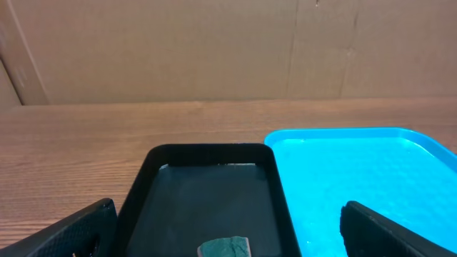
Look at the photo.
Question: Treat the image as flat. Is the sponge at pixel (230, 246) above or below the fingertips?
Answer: below

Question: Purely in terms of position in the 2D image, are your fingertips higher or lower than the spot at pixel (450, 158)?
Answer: lower

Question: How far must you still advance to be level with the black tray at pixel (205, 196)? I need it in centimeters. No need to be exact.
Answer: 17

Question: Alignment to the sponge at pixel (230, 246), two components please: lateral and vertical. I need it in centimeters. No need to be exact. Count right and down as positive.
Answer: (0, 13)

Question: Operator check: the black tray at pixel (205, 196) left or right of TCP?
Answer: left

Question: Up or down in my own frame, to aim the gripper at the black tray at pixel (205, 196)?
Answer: down

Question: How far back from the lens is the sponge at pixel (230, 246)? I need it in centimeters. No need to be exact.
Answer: 23

